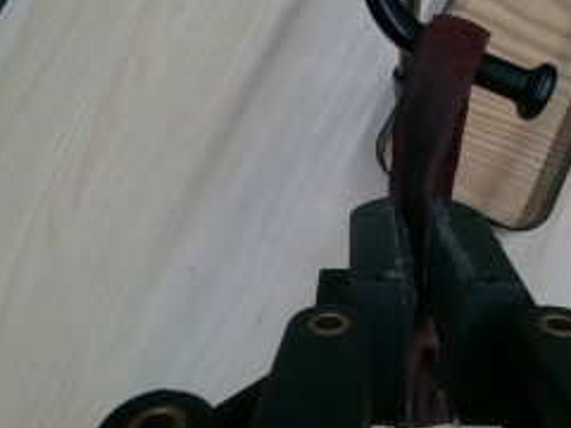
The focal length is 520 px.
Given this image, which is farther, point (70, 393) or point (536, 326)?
point (70, 393)

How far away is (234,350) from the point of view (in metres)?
0.311

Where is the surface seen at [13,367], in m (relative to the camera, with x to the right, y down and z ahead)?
(-0.164, 0.094, 0.343)

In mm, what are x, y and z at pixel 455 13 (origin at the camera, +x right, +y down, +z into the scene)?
(102, -120, 294)

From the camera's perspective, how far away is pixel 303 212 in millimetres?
312

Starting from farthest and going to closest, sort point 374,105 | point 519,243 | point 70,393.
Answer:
1. point 70,393
2. point 374,105
3. point 519,243

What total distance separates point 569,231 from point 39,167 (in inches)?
13.04

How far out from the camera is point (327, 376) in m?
0.063

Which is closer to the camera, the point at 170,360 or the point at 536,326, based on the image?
the point at 536,326

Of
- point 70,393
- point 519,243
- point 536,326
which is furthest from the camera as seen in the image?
point 70,393

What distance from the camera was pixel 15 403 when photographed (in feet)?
1.115

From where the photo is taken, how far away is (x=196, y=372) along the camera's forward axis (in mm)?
314

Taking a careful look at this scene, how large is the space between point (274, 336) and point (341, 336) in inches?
9.55

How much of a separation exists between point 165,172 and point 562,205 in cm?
24.1

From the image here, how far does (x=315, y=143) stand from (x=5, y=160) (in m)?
0.204

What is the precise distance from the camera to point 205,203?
0.327 meters

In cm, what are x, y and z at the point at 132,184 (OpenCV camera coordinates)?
(-9.4, -1.9, 34.0)

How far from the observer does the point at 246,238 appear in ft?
1.043

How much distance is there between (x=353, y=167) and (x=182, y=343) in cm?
14.6

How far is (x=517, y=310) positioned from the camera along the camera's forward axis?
2.88 inches

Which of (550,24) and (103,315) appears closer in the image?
(550,24)

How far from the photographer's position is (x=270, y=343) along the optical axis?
12.05 inches

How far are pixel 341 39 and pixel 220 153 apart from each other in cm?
10.4
